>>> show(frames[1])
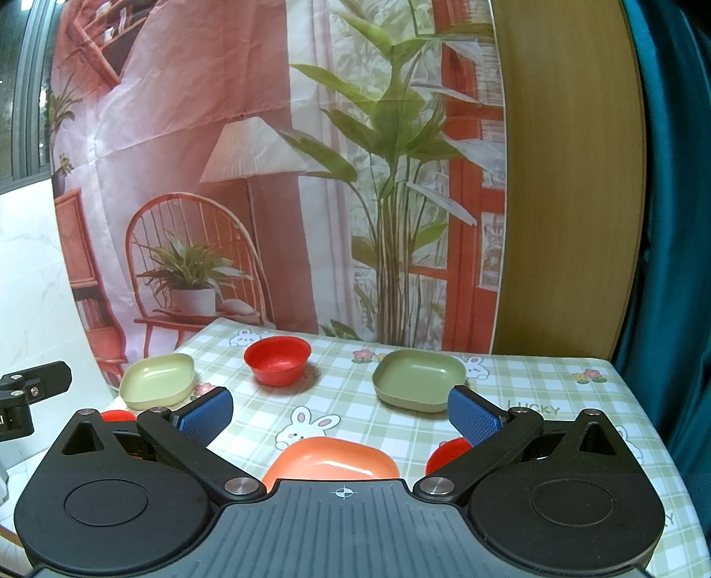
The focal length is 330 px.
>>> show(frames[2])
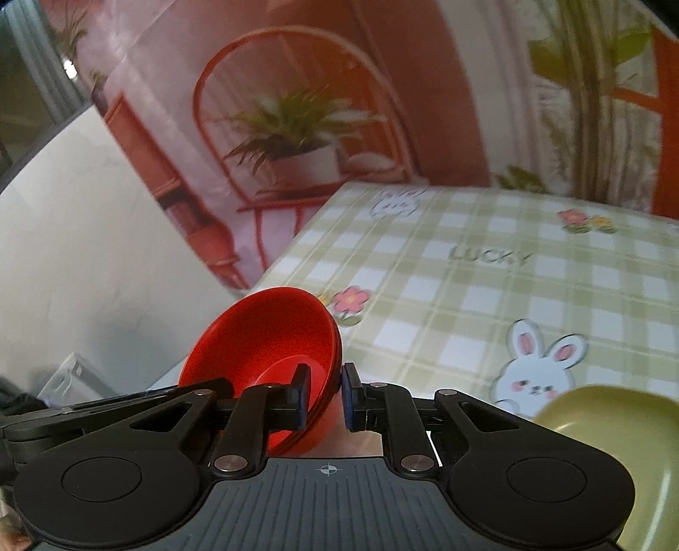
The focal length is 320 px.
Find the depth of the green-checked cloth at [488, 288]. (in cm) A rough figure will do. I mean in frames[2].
about 29 centimetres
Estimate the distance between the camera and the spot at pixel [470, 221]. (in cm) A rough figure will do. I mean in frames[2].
about 37 centimetres
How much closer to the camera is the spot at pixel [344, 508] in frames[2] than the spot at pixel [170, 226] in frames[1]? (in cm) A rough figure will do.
67 centimetres
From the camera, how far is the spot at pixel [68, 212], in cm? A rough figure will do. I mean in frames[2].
about 77 centimetres
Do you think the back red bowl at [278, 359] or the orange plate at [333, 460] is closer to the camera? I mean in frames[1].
the orange plate
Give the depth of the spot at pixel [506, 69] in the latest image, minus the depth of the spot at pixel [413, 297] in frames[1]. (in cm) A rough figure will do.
-39 centimetres
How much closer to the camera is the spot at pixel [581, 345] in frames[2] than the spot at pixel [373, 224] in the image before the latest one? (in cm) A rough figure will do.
42 centimetres
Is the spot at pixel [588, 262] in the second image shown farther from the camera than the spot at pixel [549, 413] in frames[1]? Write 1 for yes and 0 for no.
0
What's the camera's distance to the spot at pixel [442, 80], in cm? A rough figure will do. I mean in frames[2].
about 34 centimetres
